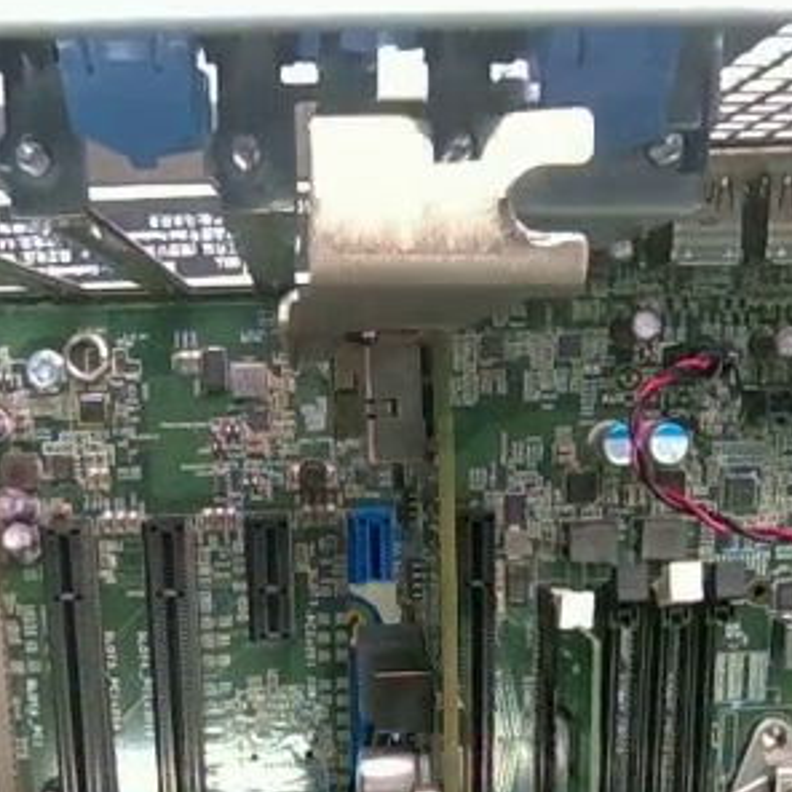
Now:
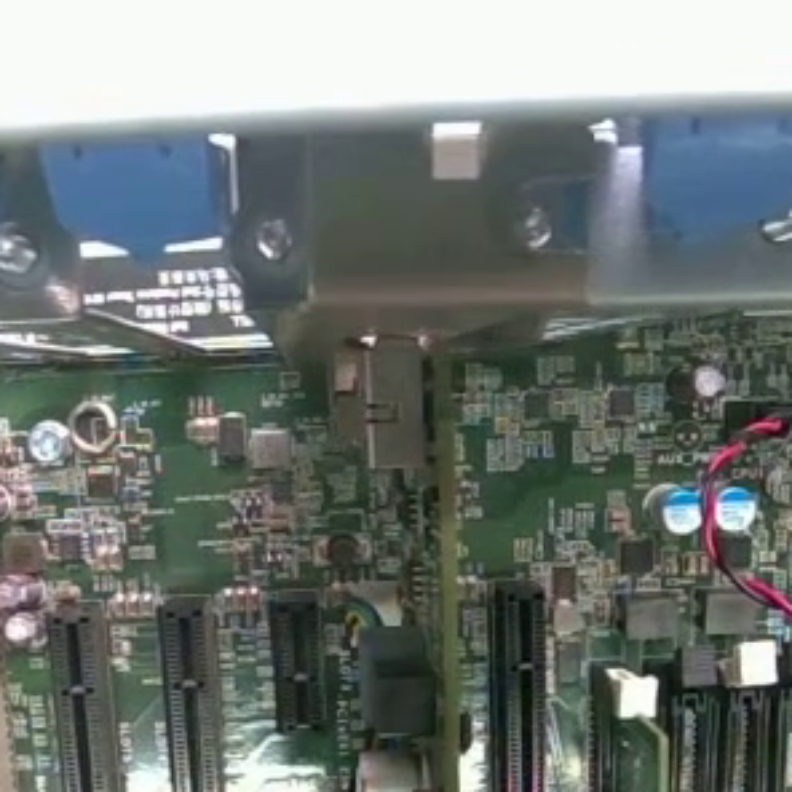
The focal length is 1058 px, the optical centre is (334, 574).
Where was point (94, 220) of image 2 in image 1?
[100, 124]
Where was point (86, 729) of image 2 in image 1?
[75, 634]
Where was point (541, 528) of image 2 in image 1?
[494, 459]
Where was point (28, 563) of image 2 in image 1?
[24, 480]
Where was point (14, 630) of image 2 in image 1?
[11, 539]
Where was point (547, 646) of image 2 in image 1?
[497, 567]
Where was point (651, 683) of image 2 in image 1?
[589, 597]
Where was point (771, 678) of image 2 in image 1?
[698, 595]
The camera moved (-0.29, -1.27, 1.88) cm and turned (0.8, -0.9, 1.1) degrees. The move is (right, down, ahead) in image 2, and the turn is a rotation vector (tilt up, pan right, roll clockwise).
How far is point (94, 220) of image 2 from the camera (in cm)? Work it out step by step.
In image 1: (100, 124)
Lens distortion: small
With the camera's turn undone = (100, 124) rotated by (-0.8, 0.9, -1.1) degrees = (110, 147)
Disparity in y = 147 - 220 = -73 px
Pixels from centre = 147 - 574 = -427 px
Depth = (focal length * move down - pixels from centre * move ahead) / disparity = (1058 * (-1.27) - (-427) * 1.88) / (-73) = (-1343.66 - (-802.76)) / (-73) = -540.9 / (-73) = 7.4 cm
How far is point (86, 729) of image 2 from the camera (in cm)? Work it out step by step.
In image 1: (75, 634)
Lens distortion: small
With the camera's turn undone = (75, 634) rotated by (-0.8, 0.9, -1.1) degrees = (94, 653)
Disparity in y = 653 - 729 = -76 px
Pixels from centre = 653 - 574 = 79 px
Depth = (focal length * move down - pixels from centre * move ahead) / disparity = (1058 * (-1.27) - 79 * 1.88) / (-76) = (-1343.66 - 148.52) / (-76) = -1492.18 / (-76) = 19.6 cm
